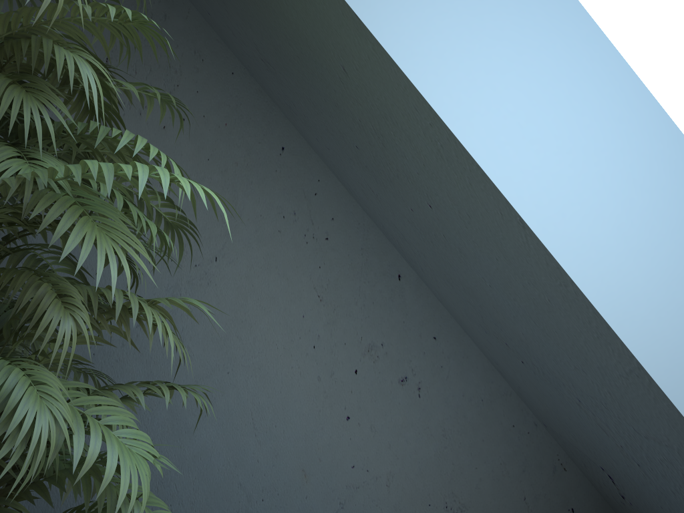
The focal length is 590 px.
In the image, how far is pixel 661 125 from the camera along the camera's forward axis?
106 centimetres

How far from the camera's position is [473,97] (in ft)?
3.36

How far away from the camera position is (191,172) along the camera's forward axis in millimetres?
2062

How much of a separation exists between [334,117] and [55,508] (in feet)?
5.21

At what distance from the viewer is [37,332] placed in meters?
0.87

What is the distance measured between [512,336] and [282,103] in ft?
3.46

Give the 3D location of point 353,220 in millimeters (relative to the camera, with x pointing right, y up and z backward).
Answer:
(42, 128, -2125)

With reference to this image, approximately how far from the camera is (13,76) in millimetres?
1011

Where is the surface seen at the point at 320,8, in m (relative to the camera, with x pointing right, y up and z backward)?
(-0.04, 0.47, -1.12)

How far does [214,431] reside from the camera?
6.73ft

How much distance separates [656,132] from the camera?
3.48 ft

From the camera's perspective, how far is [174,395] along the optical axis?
2.04 metres

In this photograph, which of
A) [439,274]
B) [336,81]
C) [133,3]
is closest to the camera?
[336,81]

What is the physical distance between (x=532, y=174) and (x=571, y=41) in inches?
9.8

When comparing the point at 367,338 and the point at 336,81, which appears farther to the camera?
the point at 367,338

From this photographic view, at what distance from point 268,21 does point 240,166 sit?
70cm

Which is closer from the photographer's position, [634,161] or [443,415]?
[634,161]

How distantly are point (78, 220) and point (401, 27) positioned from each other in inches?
24.6

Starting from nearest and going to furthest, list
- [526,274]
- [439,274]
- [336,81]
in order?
[526,274]
[336,81]
[439,274]

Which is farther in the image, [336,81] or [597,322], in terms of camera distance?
[336,81]

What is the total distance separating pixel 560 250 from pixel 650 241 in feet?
0.56

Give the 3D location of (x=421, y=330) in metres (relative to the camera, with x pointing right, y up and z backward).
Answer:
(0.29, -0.27, -2.14)

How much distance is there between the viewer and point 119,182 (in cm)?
128
